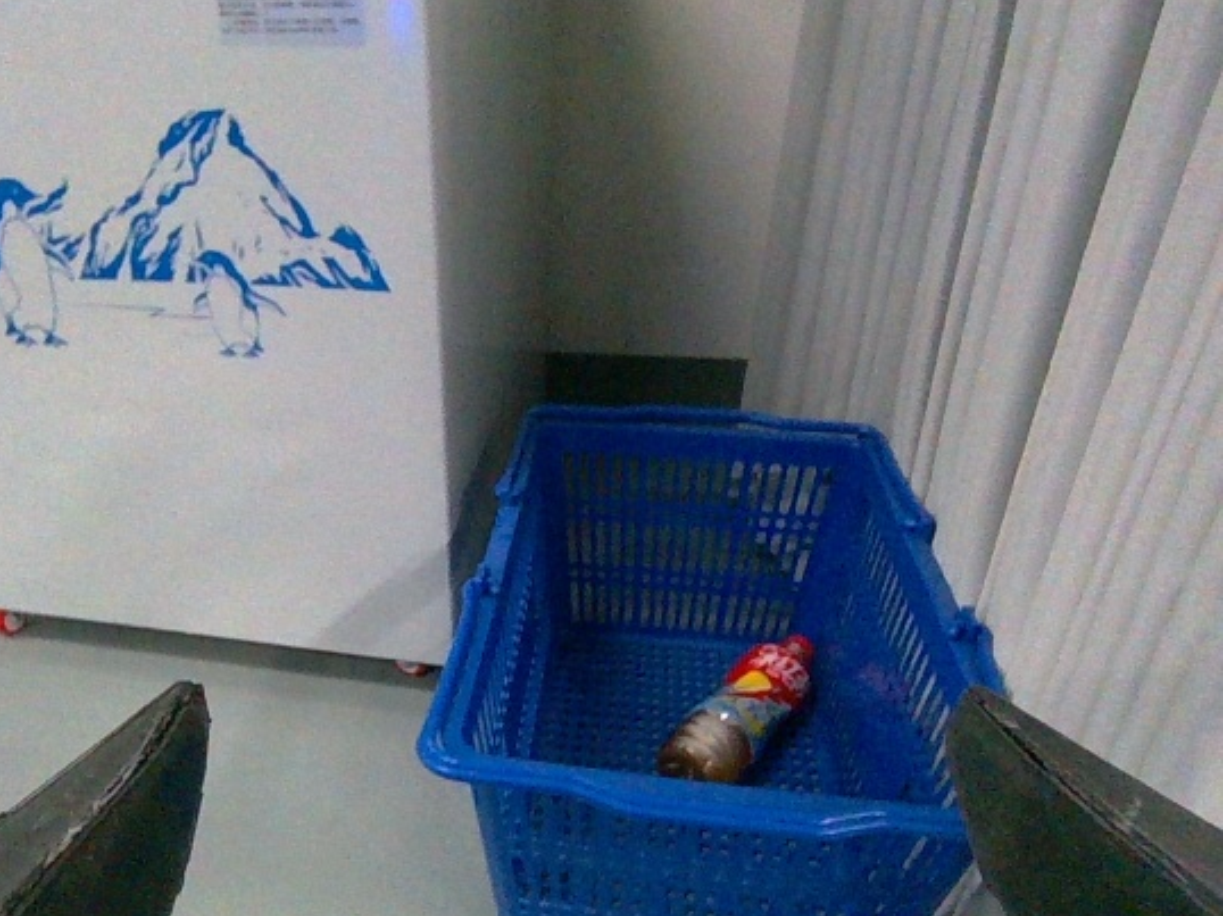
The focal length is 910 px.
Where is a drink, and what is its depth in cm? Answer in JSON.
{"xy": [739, 708], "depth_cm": 74.4}
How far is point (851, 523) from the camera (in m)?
0.767
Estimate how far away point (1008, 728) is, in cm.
9.0
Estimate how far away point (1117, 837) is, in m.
0.076
